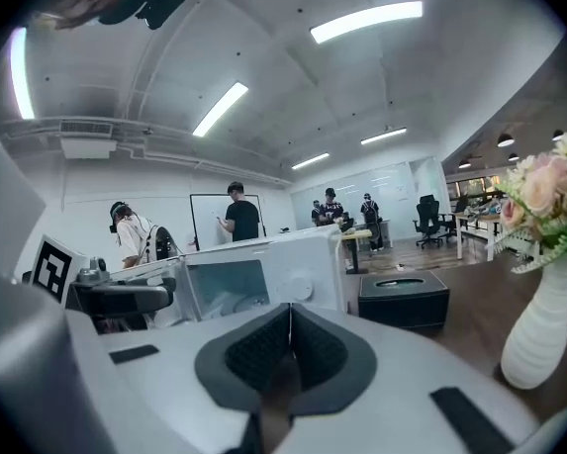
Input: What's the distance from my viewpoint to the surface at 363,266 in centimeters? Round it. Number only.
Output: 269
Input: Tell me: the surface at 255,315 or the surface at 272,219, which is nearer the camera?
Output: surface at 255,315
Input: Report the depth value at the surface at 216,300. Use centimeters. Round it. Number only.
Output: 46
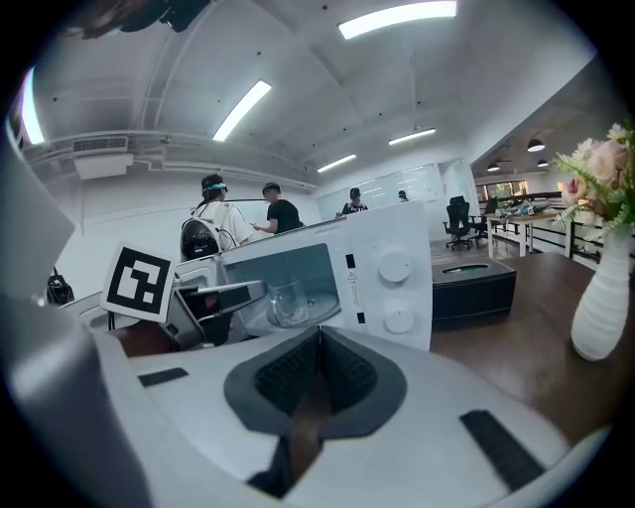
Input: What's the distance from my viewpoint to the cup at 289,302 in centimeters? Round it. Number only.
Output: 32
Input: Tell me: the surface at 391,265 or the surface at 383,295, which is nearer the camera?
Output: surface at 391,265
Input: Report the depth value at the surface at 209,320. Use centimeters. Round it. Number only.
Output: 13
